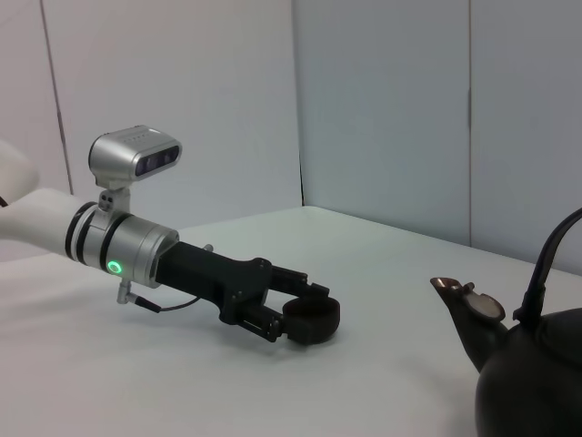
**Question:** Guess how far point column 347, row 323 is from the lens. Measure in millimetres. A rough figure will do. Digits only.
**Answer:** 512

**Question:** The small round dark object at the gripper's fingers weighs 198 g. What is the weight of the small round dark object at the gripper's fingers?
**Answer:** 198 g

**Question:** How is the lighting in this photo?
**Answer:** The lighting is soft and fairly even, without harsh shadows.

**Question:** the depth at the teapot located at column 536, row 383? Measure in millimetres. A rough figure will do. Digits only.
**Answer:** 251

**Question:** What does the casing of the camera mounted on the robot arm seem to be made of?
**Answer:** It seems to be made of silver metal or metallic-looking plastic.

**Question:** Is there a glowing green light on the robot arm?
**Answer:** Yes, there is.

